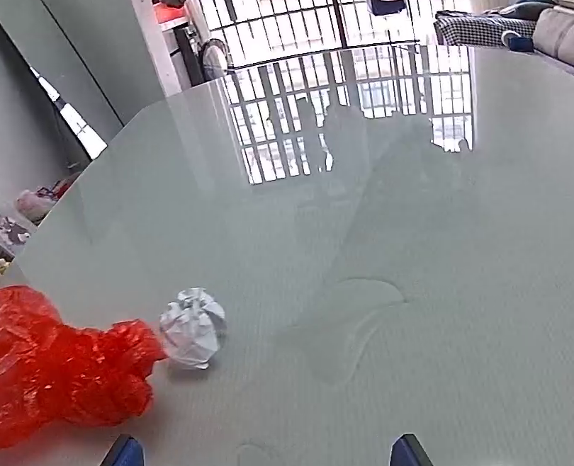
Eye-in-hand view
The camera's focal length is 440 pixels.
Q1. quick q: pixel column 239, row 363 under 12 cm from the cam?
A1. No.

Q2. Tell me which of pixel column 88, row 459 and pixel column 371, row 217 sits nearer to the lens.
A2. Pixel column 88, row 459.

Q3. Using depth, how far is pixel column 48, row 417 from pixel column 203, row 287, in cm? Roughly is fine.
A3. 14 cm.

